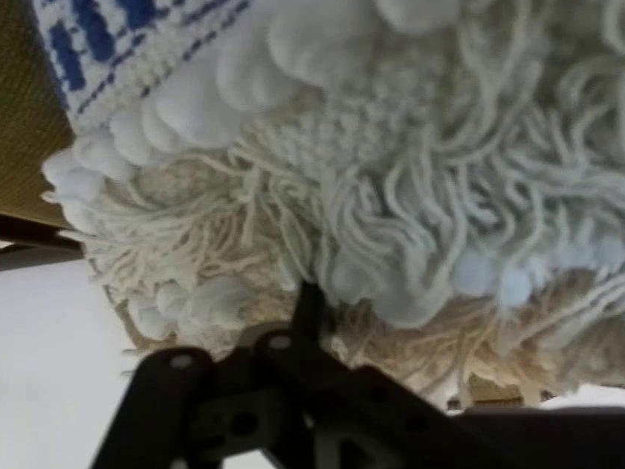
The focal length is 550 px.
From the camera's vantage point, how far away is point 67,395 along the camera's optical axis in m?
0.752

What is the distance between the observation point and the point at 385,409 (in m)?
0.086

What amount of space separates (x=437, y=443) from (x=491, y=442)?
1.6 centimetres

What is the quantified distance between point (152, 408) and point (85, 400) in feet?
2.323

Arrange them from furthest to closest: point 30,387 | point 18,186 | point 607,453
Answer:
point 30,387 → point 18,186 → point 607,453

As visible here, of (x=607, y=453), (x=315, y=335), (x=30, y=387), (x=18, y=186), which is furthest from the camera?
(x=30, y=387)

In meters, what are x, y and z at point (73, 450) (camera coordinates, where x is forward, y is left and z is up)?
(0.731, 0.297, -0.271)

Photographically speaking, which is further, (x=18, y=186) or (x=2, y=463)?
(x=2, y=463)

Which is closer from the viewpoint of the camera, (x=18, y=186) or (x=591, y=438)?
(x=591, y=438)

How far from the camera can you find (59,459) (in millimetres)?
743

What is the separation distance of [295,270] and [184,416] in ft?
0.168

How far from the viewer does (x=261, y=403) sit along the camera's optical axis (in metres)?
0.115

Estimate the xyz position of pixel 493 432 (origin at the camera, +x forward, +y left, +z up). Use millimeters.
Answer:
(89, -30, -33)

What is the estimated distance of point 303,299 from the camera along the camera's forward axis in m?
0.134

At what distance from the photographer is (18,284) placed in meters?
0.844

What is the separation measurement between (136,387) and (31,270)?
0.817m

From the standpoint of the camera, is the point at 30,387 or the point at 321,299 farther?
the point at 30,387

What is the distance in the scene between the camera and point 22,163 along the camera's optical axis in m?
0.353

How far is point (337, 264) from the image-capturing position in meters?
0.126

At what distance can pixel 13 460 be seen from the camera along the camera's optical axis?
793 mm

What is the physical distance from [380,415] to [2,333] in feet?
2.939

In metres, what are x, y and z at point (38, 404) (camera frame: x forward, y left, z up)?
(0.782, 0.363, -0.228)

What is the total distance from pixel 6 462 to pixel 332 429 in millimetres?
866
